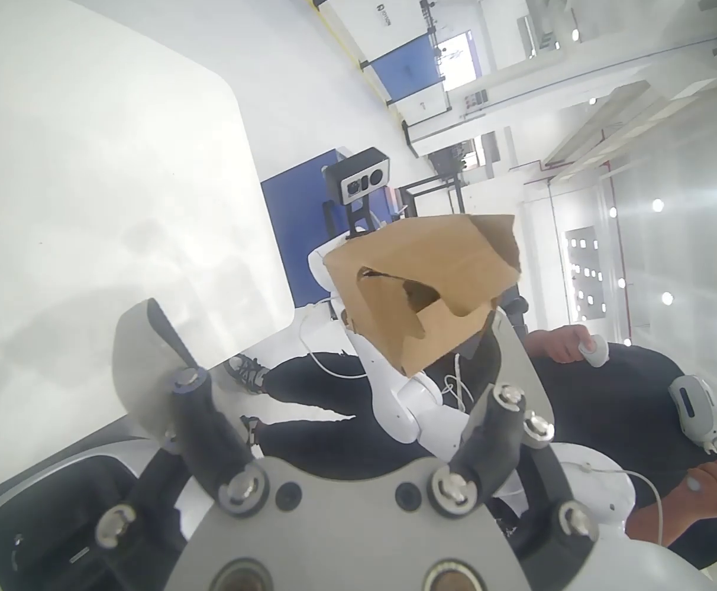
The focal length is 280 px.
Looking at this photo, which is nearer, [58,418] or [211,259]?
[58,418]

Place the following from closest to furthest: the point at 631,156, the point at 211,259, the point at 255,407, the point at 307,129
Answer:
the point at 211,259 → the point at 255,407 → the point at 307,129 → the point at 631,156

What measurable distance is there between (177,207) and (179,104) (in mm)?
213

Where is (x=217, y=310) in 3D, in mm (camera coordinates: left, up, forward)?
(259, -28, 510)

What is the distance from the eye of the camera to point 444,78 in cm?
483.5

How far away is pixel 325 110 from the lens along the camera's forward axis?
9.374ft

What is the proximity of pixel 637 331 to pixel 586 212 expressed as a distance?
2.69 m

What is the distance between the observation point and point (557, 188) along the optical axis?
633.1 centimetres

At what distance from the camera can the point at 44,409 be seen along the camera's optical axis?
274mm

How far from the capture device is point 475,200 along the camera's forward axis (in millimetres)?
6988

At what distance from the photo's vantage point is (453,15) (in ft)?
15.94

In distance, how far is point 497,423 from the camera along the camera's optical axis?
71mm

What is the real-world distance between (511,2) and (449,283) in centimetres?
732.4

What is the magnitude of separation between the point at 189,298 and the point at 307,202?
1.478 ft

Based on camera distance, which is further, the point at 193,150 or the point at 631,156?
the point at 631,156

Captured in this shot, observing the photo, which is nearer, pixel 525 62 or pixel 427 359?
pixel 427 359

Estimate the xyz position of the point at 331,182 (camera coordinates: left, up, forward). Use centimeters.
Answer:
(2.8, 11.9, 29.8)

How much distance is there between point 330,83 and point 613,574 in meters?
3.94

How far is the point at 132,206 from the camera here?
403 mm

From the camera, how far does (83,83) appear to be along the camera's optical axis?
358 millimetres

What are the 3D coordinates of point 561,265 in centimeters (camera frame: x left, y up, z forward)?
(-460.1, 67.6, 636.4)

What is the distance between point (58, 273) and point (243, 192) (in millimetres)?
392

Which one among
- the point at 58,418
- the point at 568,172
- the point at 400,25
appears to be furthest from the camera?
the point at 568,172
